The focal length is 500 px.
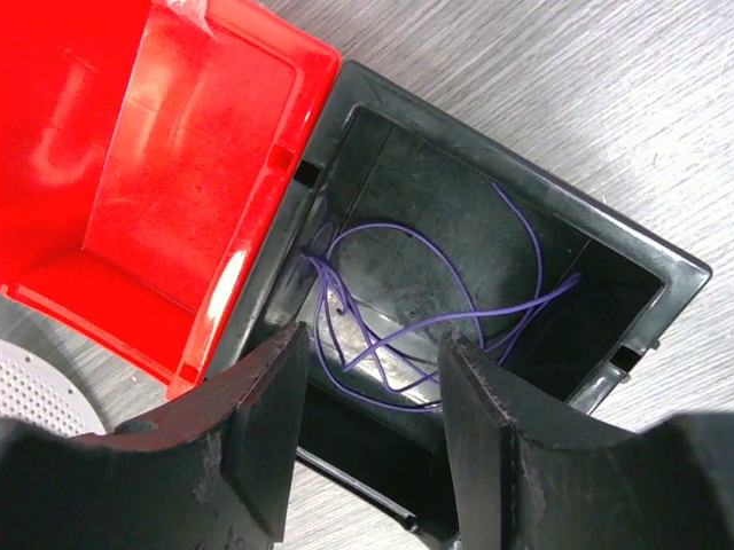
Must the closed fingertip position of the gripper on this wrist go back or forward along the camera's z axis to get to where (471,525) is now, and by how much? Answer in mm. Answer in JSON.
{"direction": "back", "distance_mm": 59}

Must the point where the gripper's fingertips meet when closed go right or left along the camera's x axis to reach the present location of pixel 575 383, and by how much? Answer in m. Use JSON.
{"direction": "right", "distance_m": 0.066}

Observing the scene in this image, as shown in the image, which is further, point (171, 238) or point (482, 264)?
point (171, 238)

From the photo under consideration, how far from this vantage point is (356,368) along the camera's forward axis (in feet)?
0.843

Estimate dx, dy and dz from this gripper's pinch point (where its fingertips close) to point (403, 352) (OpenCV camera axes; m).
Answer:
(0.017, 0.019, 0.099)

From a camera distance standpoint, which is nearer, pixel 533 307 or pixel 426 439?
pixel 533 307

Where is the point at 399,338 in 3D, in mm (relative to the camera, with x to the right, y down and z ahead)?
(16, 32, 246)

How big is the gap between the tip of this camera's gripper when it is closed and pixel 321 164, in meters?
0.055

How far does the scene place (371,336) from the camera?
0.249 meters

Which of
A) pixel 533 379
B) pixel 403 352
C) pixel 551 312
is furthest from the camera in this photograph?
pixel 403 352

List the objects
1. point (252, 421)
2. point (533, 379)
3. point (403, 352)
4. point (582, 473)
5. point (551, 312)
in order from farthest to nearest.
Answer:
point (403, 352)
point (551, 312)
point (533, 379)
point (252, 421)
point (582, 473)

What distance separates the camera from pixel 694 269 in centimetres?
13.4

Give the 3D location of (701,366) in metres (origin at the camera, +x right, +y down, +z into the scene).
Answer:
(0.152, 0.042, 0.219)

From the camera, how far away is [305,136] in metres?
0.149

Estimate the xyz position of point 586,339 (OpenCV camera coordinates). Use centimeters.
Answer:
(7.5, 2.2, 16.6)

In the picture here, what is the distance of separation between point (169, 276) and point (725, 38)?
10.59 inches

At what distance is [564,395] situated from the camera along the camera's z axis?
15.9cm

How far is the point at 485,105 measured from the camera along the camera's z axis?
0.207 meters

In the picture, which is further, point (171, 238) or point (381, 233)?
point (171, 238)

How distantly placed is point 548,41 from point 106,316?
0.231 m

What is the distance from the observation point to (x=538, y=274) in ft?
0.724

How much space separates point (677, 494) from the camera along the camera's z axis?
0.035 metres

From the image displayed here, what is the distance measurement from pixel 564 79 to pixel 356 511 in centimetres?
25.2

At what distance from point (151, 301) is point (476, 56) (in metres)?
0.197

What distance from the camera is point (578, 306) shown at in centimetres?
18.9

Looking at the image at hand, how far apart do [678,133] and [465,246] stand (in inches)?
3.80

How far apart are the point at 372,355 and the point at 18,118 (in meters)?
0.180
